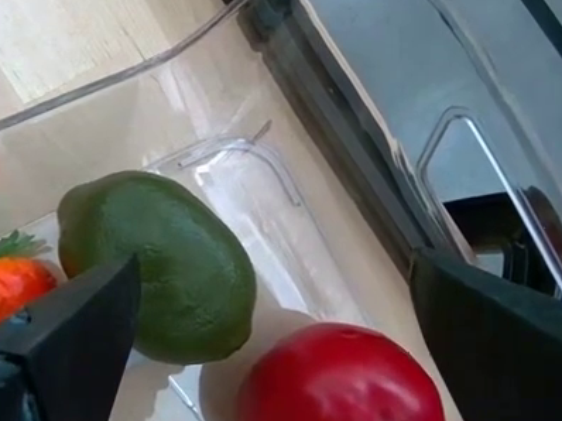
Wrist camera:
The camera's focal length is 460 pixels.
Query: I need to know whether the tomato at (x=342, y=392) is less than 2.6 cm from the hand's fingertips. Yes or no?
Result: No.
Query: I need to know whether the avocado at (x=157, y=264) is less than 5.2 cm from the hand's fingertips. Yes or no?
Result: Yes.
